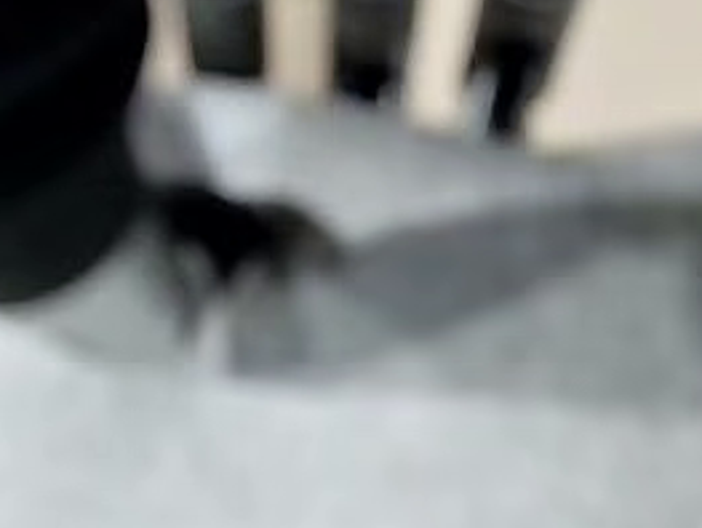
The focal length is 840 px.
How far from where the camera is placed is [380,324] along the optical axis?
0.116m

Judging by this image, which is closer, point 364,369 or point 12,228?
point 12,228

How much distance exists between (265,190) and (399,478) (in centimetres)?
4.3

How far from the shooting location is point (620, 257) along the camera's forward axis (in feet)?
0.381

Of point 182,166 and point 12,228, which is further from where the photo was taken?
point 182,166

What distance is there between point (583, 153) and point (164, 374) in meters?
0.066

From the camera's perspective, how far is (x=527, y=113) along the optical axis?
128mm

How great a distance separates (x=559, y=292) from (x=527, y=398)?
0.015 meters

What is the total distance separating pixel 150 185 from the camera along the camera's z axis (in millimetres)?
95

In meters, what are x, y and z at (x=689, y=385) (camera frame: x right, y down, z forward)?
(0.045, 0.016, 0.114)

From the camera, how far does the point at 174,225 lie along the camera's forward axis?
0.111 metres

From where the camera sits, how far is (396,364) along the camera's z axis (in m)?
0.115

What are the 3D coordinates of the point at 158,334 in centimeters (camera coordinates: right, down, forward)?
(-2.4, 0.9, 10.3)

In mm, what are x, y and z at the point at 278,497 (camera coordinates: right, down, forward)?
(-10, 31, 111)

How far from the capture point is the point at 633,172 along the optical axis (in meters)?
0.115

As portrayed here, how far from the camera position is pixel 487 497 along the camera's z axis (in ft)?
0.364

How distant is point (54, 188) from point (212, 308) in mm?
55

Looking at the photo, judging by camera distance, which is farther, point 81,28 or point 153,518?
point 153,518

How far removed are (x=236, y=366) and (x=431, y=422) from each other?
2.8 cm

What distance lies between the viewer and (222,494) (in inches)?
4.39
